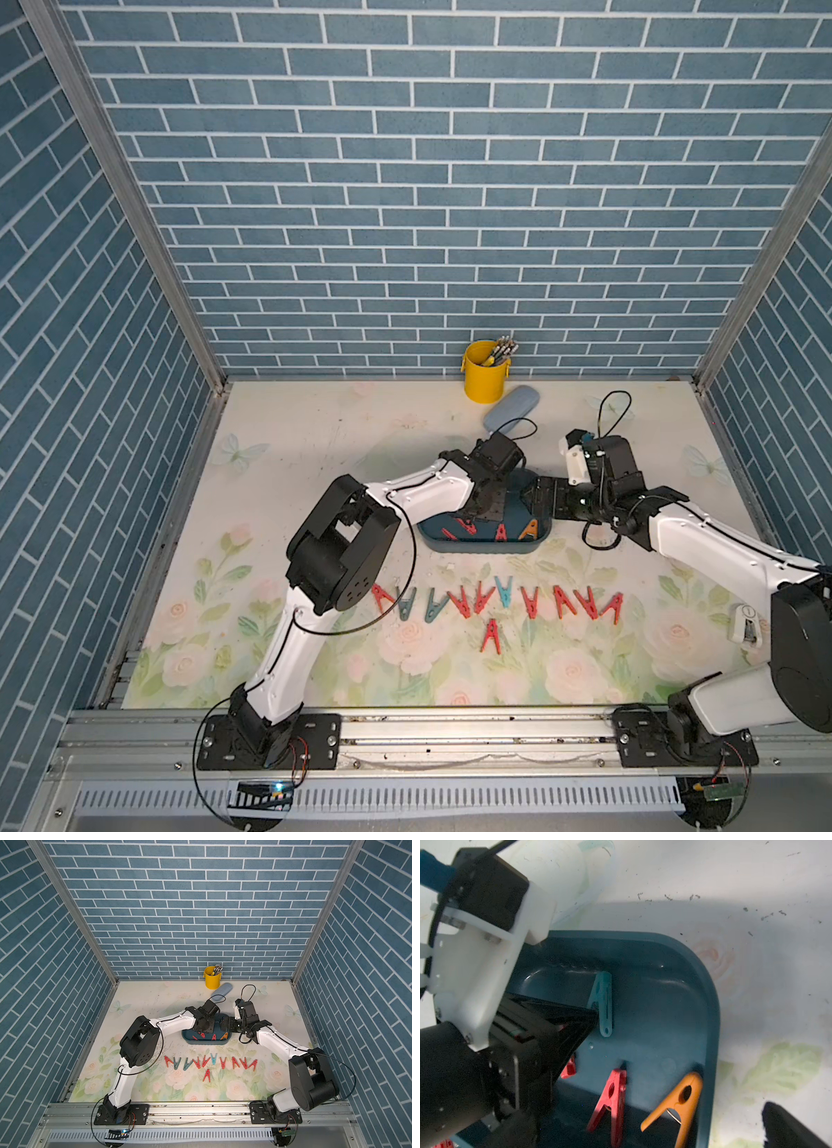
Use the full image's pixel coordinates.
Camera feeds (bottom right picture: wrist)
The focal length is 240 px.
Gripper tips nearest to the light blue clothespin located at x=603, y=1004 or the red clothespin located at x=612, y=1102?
closer: the red clothespin
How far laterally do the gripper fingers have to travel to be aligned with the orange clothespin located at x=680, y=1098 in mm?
Best guess: 28 millimeters to the right.
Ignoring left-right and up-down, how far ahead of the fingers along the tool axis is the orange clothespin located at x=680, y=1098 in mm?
Around 59 millimeters forward.
